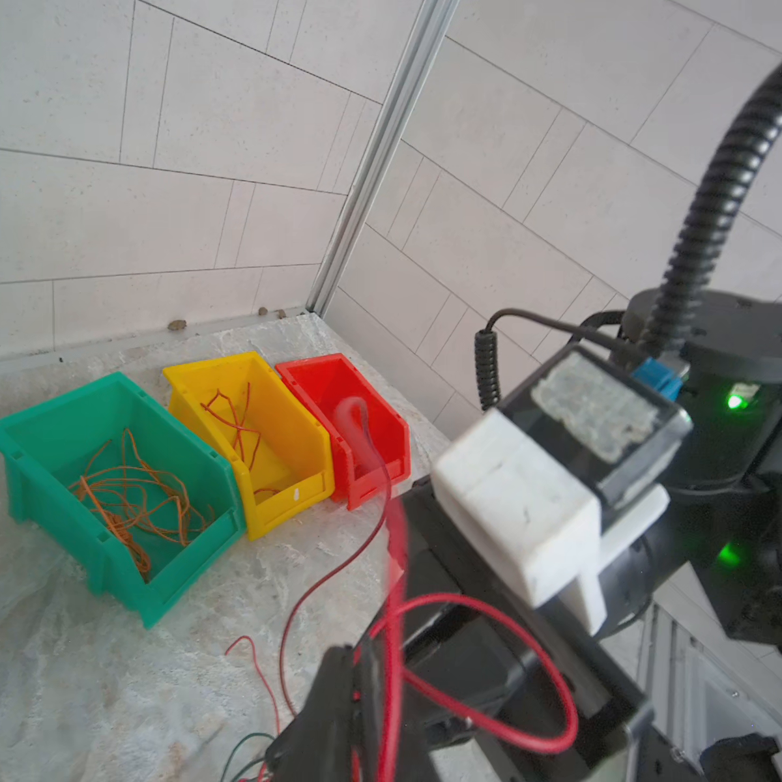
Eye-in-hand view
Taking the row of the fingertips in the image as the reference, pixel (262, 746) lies below it.
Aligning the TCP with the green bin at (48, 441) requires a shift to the left.
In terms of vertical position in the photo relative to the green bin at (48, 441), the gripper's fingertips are further down.
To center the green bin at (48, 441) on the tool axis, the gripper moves 25.9 cm to the left and 9.8 cm down.
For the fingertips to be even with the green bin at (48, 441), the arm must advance 25.2 cm.
